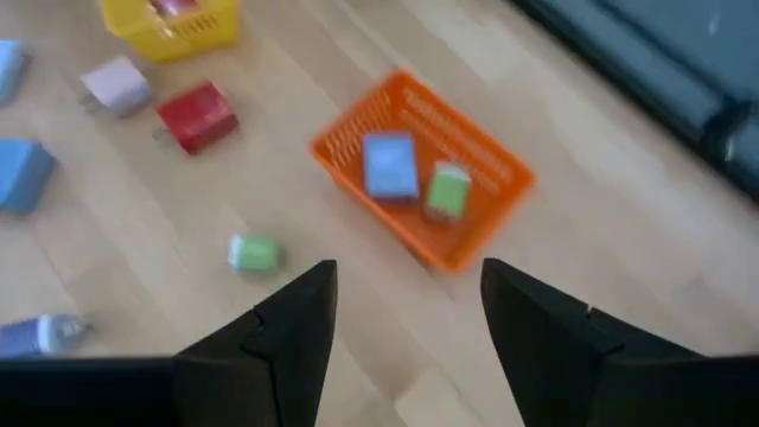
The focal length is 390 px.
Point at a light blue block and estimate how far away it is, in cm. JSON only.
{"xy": [27, 161], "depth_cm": 31.9}
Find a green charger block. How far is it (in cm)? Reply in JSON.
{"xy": [446, 193], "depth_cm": 32.0}
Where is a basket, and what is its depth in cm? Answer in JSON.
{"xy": [167, 39], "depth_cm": 36.2}
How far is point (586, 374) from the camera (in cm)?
6.1
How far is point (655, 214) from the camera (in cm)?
36.3
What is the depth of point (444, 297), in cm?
32.7
